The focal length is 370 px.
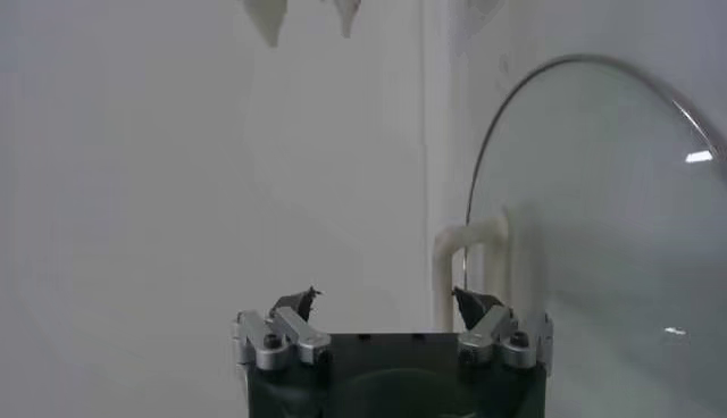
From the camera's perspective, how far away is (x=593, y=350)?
193mm

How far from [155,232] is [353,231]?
274 mm

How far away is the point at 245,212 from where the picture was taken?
52.4 centimetres

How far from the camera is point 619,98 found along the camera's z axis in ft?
0.54

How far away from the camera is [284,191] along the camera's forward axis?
1.739 feet

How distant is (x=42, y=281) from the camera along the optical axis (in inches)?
19.53

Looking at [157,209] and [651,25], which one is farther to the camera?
[157,209]

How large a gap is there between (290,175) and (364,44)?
0.22m

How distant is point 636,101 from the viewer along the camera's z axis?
15.7 centimetres

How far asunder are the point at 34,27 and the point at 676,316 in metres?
0.73

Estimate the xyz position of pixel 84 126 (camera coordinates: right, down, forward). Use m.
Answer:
(-0.382, -0.114, 0.502)

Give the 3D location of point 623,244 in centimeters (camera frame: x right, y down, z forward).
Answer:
(11.7, 1.6, 16.9)

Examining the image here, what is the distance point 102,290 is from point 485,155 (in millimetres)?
519

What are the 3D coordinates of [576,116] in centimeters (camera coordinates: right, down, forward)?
(11.1, -5.0, 19.6)

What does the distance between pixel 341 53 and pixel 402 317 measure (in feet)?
1.29

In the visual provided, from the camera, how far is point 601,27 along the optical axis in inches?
6.84

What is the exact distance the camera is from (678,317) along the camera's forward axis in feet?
0.47

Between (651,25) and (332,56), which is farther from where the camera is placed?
(332,56)

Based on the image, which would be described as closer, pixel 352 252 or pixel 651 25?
pixel 651 25

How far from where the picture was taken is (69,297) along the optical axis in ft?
1.64

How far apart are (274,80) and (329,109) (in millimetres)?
89
